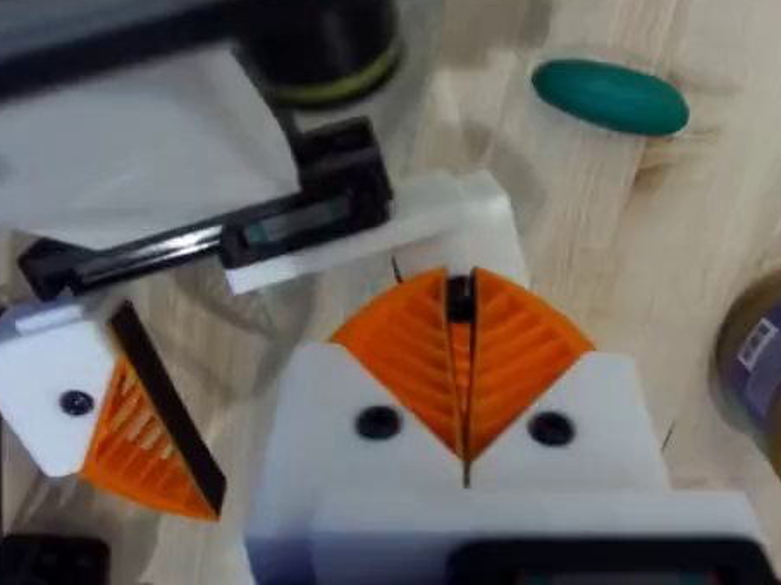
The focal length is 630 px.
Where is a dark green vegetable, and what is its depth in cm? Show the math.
Pixel: (609, 93)
Edge pixels: (530, 77), (691, 115)
Size in pixels = √((691 - 530)² + (115 - 77)²) = 165 px
Real size ≈ 9.2 cm
Depth = focal length · real size / size in pixels = 630 · 9.2 / 165 = 35.1 cm
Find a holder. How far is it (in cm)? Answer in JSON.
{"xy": [451, 215], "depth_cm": 18.3}
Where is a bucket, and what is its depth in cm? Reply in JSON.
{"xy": [769, 360], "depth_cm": 37.3}
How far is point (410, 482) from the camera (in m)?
0.138
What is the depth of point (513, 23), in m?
0.344
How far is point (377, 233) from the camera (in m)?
0.178
